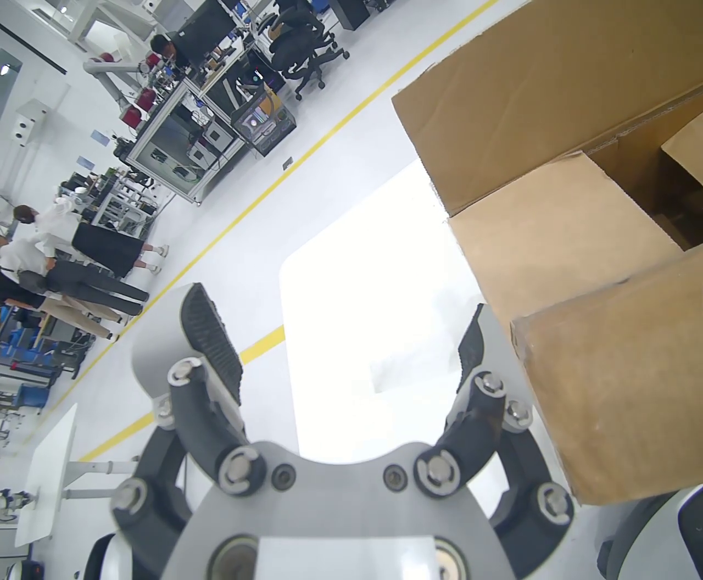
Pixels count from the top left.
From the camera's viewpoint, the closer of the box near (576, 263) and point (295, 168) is the box near (576, 263).
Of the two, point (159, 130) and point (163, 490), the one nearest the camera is point (163, 490).
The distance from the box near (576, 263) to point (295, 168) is 2.33 meters.
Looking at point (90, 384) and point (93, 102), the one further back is point (93, 102).
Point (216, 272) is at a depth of 2.27 meters.
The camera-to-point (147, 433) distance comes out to 1.87 meters.
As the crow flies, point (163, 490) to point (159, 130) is 3.88 meters.
